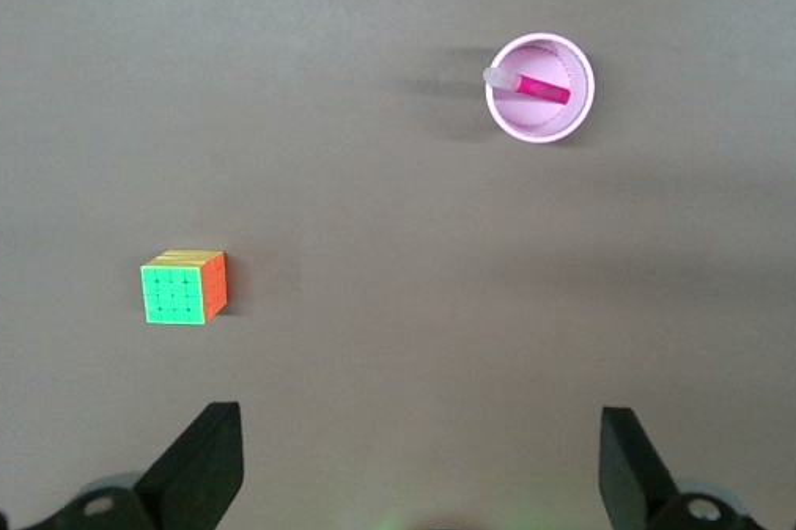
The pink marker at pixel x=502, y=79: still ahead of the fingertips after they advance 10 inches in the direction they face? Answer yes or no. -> Yes
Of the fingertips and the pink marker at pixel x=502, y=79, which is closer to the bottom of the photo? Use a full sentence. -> The fingertips are closer to the bottom edge than the pink marker at pixel x=502, y=79.
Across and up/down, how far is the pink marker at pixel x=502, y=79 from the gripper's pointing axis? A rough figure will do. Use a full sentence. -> The sideways and vertical offset from the gripper's axis to the pink marker at pixel x=502, y=79 is 5 centimeters right and 14 centimeters up.
